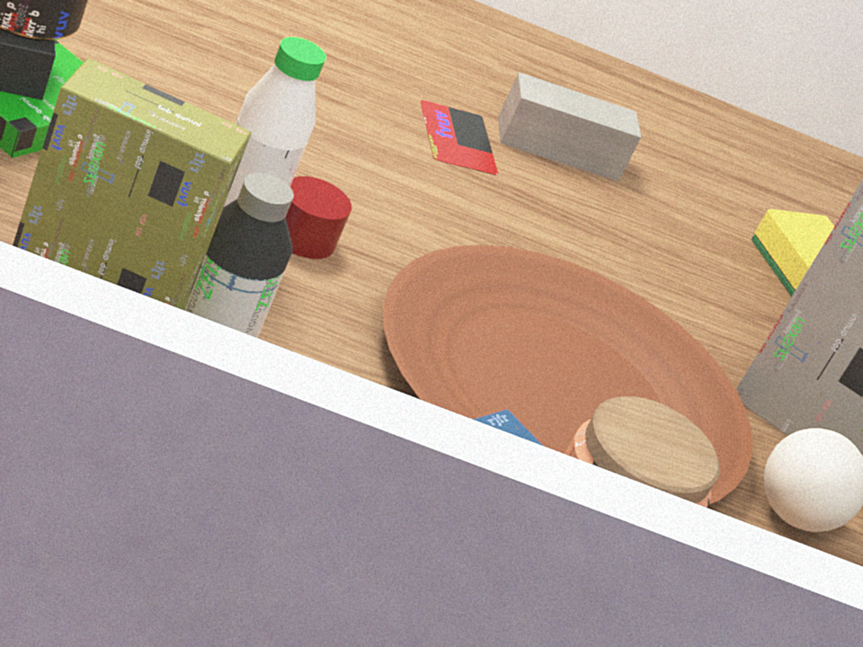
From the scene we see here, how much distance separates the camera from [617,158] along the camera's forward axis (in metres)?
1.526

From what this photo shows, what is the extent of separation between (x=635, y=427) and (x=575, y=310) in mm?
279

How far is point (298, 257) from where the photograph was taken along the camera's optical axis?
1286 millimetres

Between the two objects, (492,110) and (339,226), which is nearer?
(339,226)

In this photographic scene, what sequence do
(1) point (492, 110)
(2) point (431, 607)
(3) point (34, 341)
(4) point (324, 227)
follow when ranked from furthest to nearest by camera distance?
(1) point (492, 110), (4) point (324, 227), (2) point (431, 607), (3) point (34, 341)

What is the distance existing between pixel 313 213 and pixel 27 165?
7.44 inches

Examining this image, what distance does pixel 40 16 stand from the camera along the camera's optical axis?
49.08 inches

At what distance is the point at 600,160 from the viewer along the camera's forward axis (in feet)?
5.011

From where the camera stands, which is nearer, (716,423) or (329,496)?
(329,496)

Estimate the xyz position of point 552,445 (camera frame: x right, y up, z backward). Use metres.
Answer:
(0.077, -0.077, -1.218)

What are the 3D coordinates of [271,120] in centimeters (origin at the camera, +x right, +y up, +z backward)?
(-10.0, 12.7, -120.1)

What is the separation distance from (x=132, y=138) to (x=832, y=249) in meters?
0.497

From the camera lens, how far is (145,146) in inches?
40.11

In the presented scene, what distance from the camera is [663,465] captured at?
1.057 metres

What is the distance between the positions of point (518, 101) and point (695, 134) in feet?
0.748

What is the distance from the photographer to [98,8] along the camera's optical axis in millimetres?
1448

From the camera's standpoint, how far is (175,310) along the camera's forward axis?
554mm
